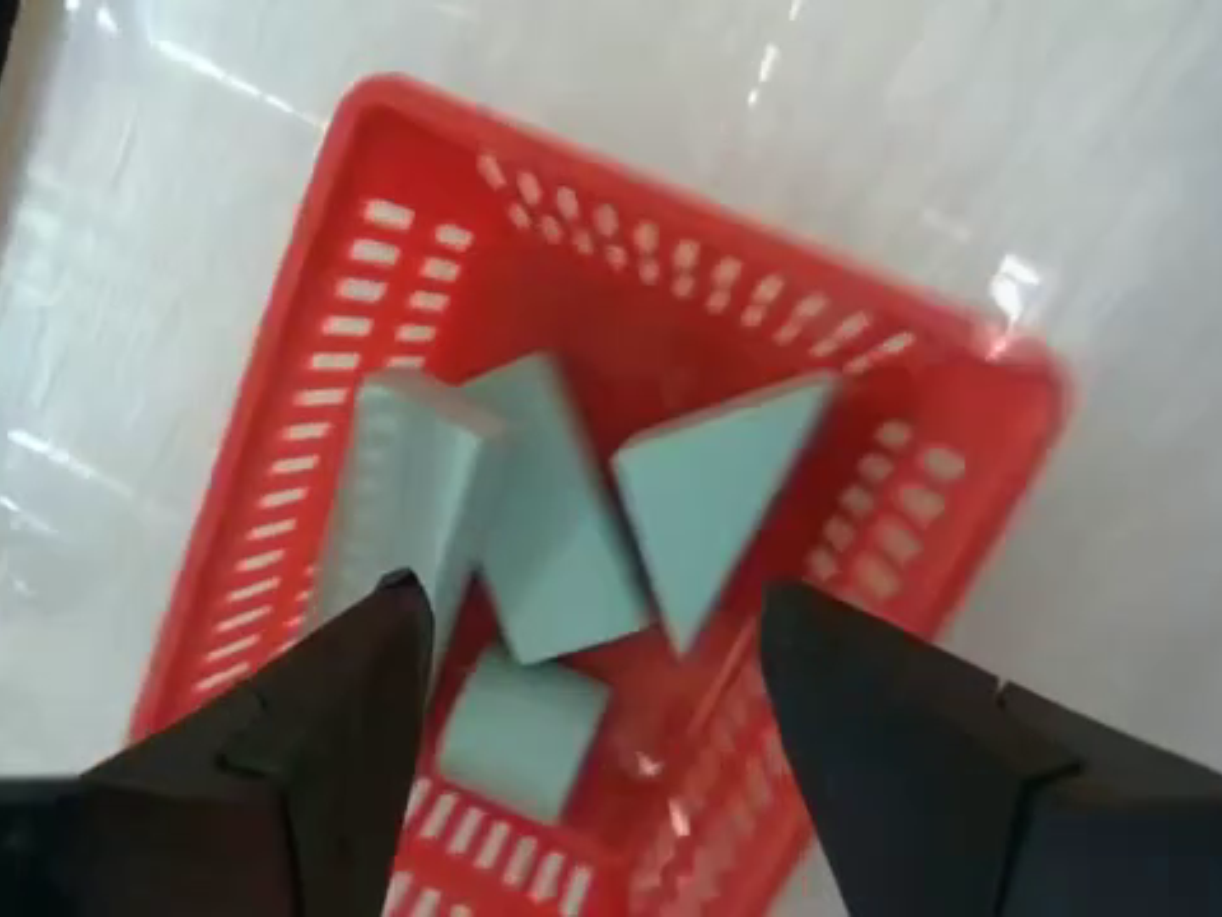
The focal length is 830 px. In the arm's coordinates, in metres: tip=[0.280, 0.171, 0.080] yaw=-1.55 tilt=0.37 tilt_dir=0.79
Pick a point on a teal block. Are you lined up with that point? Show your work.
Teal block: at (701, 469)
Spot straight below the gripper: (647, 545)
Offset right in the picture ≈ 0.010 m
Offset up in the picture ≈ 0.015 m
Picture right, in the arm's axes = (cos(yaw), sin(yaw)) = (cos(-1.55), sin(-1.55)) = (0.021, -1.000)
Picture up, in the arm's axes = (-sin(yaw), cos(yaw)) = (1.000, 0.021)
Move = offset right × picture right + offset up × picture up = 0.010 × (0.021, -1.000) + 0.015 × (1.000, 0.021) = (0.015, -0.010) m
Target = tip + move = (0.280, 0.171) + (0.015, -0.010) = (0.295, 0.161) m
Distance to move = √(0.015² + (-0.010)²) = 0.018 m
Lined up (within 0.02 m)? 0.018 < 0.02, so yes
